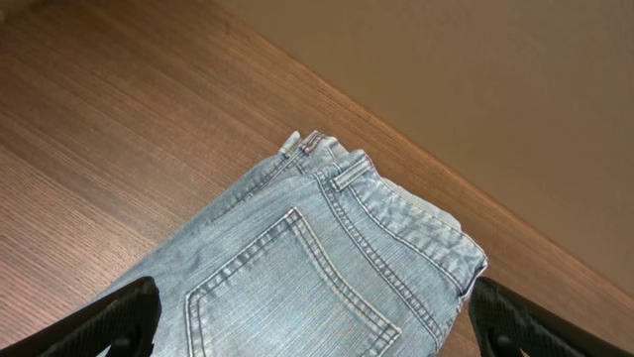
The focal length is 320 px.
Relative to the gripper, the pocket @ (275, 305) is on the left.
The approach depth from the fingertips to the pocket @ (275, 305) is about 11 centimeters.
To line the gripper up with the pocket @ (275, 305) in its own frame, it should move 3 centimeters to the left and 12 centimeters down.
